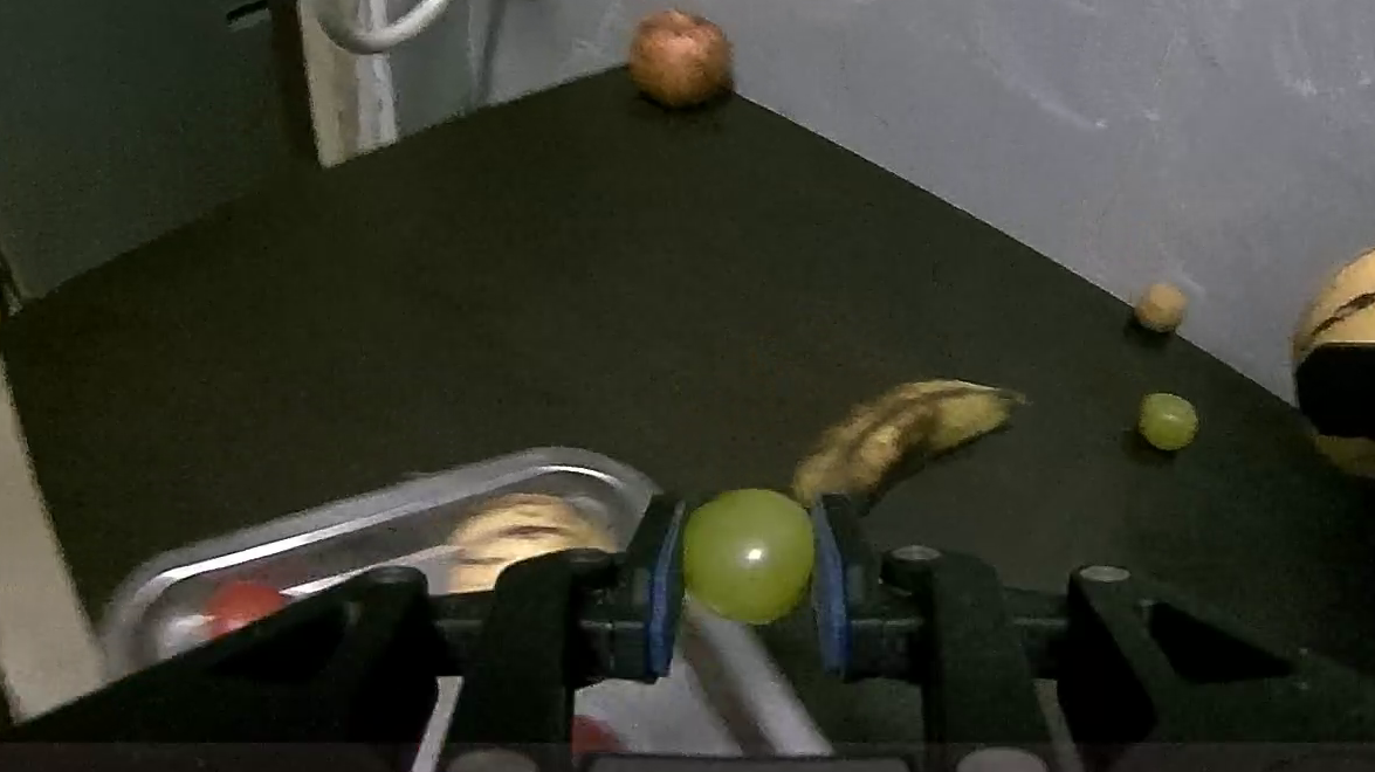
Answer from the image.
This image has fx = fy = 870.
In the camera's frame, moving the reddish apple near (680, 56) to where the striped yellow melon near (529, 530) is takes 1.8 centimetres left, 21.7 centimetres down and 28.5 centimetres back.
the reddish apple near (680, 56) is the destination; in depth from the camera, the metal tray near (318, 533) goes farther
The side of the image the metal tray near (318, 533) must move toward to reach the small tan round fruit near (1162, 305) is the right.
In this photo, the way the striped yellow melon near (529, 530) must go, left or right, to reach the green grape near (749, 556) is right.
Which way the reddish apple near (680, 56) moves to reach the spotted banana near (912, 426), left or right in the image: right.
In image terms, the vertical direction the metal tray near (318, 533) must move to reach the reddish apple near (680, 56) is up.
The depth of the reddish apple near (680, 56) relative to the green grape near (749, 556), from the camera's perspective: farther.
